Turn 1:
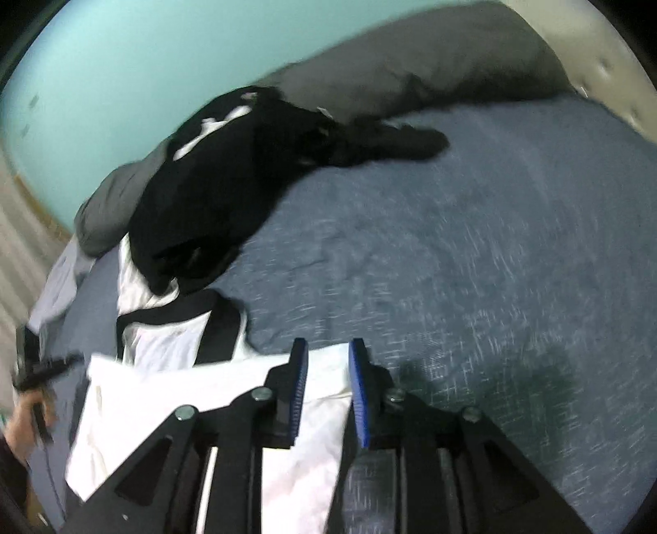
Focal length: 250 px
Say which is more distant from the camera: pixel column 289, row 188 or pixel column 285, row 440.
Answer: pixel column 289, row 188
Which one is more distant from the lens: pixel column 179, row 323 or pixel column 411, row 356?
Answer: pixel column 179, row 323
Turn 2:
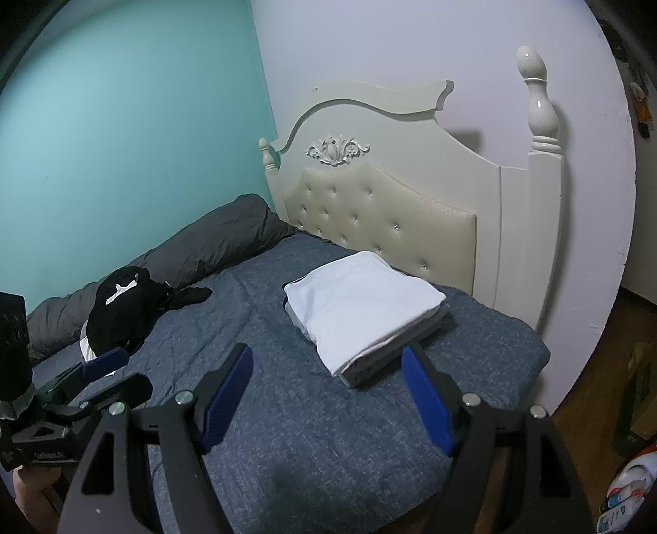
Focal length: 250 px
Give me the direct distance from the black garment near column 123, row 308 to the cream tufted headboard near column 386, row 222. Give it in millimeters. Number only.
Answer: 1054
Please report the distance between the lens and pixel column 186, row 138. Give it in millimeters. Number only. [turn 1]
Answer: 440
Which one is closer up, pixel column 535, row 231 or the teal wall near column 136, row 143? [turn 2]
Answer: pixel column 535, row 231
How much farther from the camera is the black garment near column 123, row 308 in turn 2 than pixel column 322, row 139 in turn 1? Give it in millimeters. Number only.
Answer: 373
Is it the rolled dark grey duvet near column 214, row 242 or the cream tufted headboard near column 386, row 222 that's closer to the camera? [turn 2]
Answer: cream tufted headboard
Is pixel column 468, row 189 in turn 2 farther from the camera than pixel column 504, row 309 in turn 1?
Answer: Yep.
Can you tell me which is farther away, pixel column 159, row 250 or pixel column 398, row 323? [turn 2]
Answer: pixel column 159, row 250
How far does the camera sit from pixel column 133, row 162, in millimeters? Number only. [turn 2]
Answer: 987
